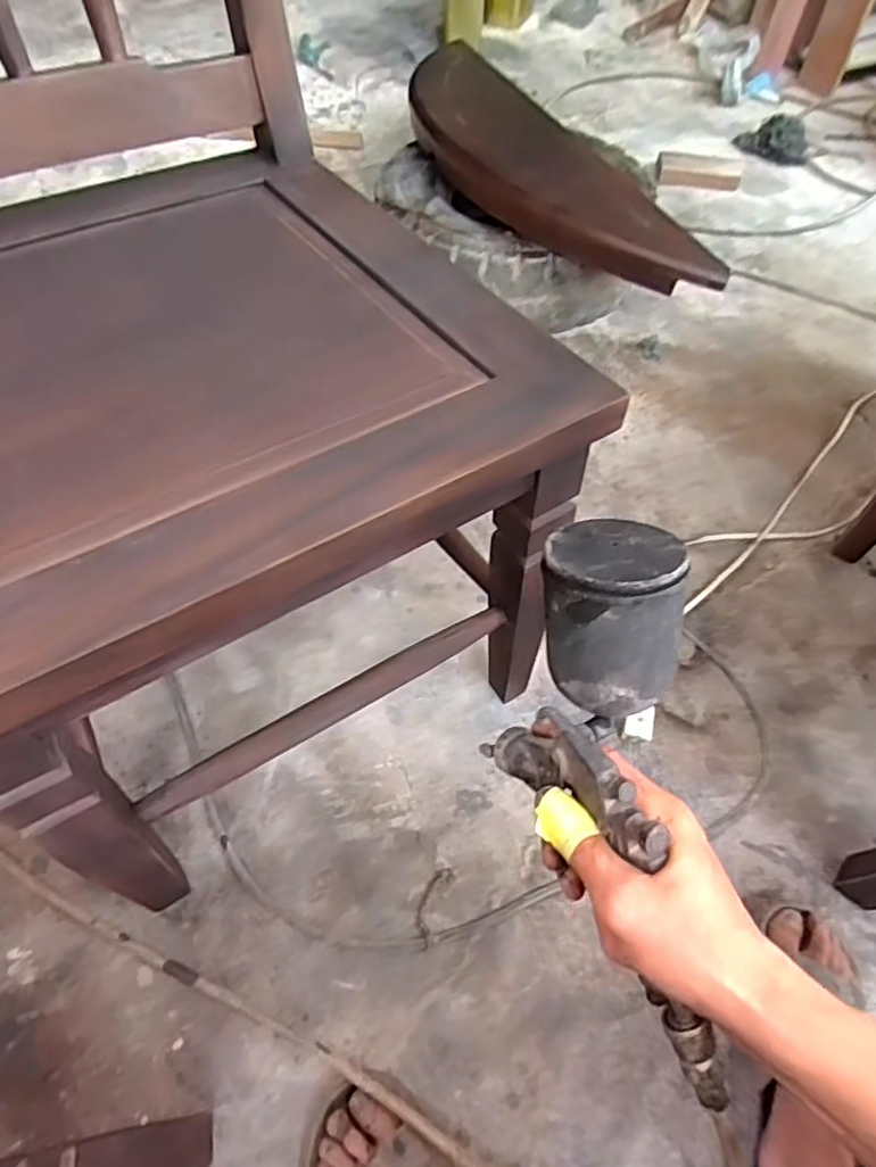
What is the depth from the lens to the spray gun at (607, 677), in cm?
36.7
